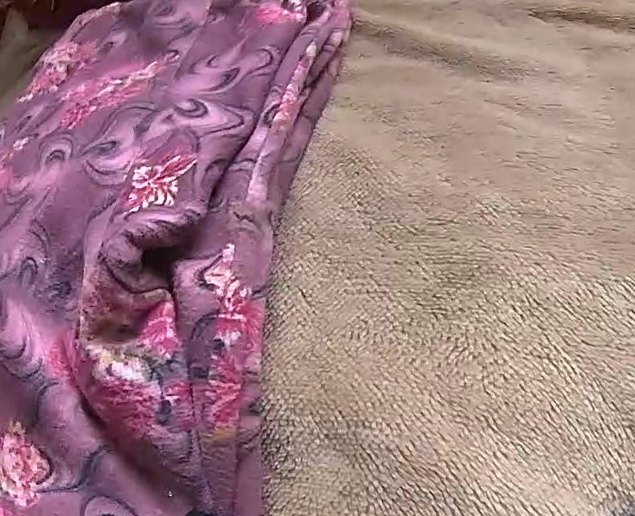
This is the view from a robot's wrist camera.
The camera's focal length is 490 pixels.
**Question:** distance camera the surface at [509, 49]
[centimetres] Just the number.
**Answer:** 18.8

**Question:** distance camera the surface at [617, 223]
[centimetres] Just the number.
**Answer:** 12.2

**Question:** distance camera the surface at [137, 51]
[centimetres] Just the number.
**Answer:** 23.0

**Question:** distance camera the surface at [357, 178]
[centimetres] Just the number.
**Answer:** 16.2

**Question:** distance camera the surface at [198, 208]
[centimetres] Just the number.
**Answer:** 13.0

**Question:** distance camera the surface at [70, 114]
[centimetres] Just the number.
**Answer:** 20.6

